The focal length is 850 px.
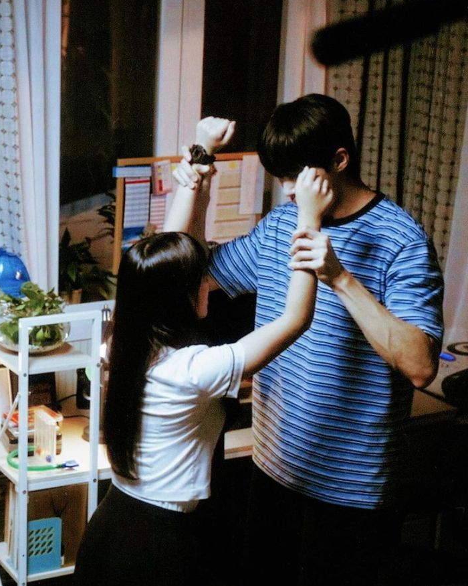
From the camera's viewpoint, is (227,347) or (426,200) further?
(426,200)

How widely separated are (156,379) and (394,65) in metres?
2.05

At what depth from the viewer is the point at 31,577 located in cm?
235

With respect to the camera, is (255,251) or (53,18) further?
(53,18)

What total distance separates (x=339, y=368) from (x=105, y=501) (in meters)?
0.55

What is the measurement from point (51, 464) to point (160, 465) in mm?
811

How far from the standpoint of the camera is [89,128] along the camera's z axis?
110 inches

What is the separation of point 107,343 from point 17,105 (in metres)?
0.77

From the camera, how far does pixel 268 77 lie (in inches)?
126

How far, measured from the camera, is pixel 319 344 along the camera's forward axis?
1.61 meters

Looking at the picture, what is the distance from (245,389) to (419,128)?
127 cm

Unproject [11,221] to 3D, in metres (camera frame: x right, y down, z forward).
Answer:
(-0.67, -0.22, 2.57)

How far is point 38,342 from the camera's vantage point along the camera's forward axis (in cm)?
224

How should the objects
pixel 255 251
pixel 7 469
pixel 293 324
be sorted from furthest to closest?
pixel 7 469 → pixel 255 251 → pixel 293 324

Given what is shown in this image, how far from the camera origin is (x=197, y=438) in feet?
5.32

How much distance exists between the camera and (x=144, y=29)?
2868 mm

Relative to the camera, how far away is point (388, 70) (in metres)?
3.18

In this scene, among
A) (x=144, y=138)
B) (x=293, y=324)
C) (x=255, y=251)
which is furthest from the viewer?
(x=144, y=138)

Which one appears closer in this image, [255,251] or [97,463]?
[255,251]

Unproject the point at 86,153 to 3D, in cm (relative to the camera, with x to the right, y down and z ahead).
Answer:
(-49, -46, 282)

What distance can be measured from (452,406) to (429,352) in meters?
1.30

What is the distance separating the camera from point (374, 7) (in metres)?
3.09

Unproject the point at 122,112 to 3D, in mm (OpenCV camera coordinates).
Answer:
(-376, -610, 2876)
